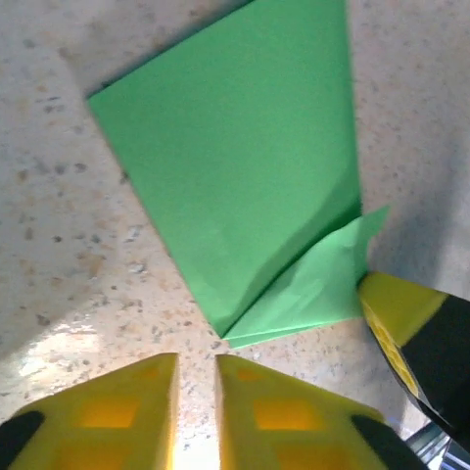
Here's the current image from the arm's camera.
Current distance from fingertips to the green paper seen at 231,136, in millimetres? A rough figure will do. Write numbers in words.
seventy-one millimetres
